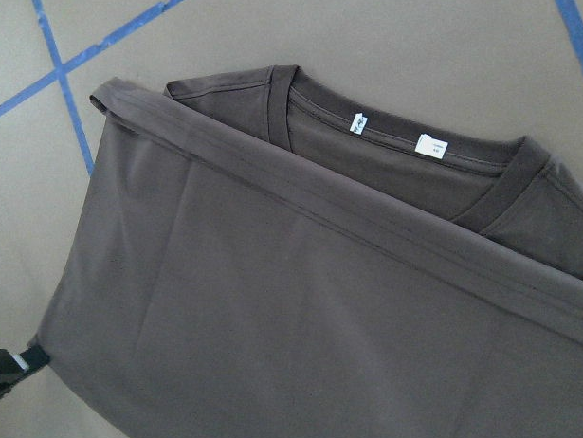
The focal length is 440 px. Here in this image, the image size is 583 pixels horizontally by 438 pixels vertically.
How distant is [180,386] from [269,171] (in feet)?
0.666

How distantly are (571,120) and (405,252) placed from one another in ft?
0.441

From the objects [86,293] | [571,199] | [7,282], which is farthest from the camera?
[7,282]

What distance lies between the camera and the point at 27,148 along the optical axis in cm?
42.8

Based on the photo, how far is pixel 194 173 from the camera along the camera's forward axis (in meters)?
0.367

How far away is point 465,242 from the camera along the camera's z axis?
30.2cm

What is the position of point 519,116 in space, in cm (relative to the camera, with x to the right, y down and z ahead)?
(14.9, -6.7, 28.6)

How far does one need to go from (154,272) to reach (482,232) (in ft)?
0.878

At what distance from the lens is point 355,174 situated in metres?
0.324

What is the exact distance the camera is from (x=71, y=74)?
405 millimetres

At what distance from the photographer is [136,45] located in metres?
0.379

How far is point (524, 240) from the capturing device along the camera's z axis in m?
0.290

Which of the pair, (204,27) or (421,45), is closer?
(421,45)

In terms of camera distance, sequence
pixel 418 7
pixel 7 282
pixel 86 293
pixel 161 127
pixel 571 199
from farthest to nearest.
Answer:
pixel 7 282, pixel 86 293, pixel 161 127, pixel 418 7, pixel 571 199

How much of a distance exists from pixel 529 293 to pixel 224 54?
0.286 meters

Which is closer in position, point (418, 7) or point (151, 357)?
point (418, 7)

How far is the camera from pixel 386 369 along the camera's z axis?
32.5 cm

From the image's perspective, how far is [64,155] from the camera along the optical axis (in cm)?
41.3

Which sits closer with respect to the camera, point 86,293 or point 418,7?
point 418,7

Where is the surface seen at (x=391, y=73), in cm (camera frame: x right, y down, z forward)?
(7.1, -10.4, 31.1)

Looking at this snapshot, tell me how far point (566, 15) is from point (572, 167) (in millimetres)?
95

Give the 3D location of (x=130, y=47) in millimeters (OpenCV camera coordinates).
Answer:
(-141, -150, 381)

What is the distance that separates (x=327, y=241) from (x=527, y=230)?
0.136m
